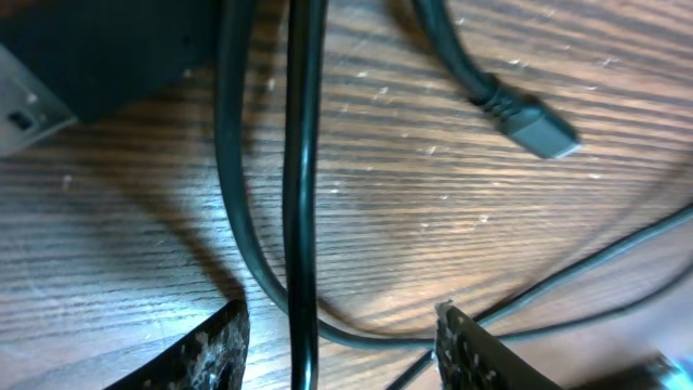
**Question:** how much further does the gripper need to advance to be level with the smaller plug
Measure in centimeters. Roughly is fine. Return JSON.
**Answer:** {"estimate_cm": 1}

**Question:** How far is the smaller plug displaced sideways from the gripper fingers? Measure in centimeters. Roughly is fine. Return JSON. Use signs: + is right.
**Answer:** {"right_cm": 4}

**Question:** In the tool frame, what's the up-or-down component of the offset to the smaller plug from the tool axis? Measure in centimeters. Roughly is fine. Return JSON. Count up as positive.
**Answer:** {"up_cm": 5}

